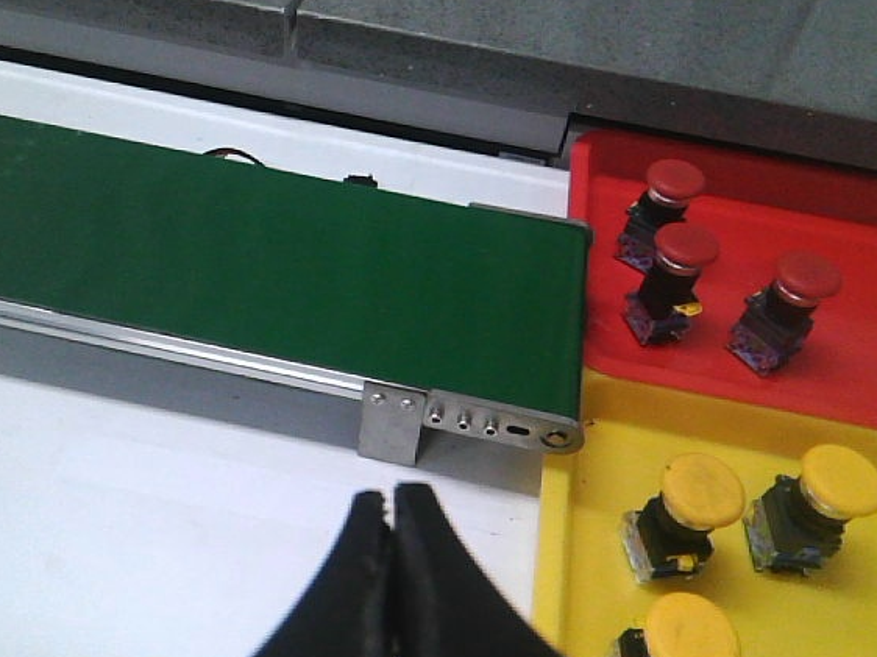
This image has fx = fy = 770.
Question: Would a 0.2 m advance of the TCP along its approach vector fall short of the red button at (687, 245)? Reply YES or NO.
Answer: YES

Question: Would a 0.11 m advance of the TCP along its approach vector fall short of the yellow button at (693, 645)? Reply YES or NO.
Answer: YES

Question: Would a 0.3 m advance of the TCP along its approach vector fall short of the yellow tray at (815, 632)? Reply YES or NO.
Answer: NO

Question: How far should the hand move laterally to line up with the red button at (687, 245)?
Answer: For the red button at (687, 245): 0.17 m to the right.

Question: Is the target, the yellow tray, left or right of where the fingers are?
Answer: That's right.

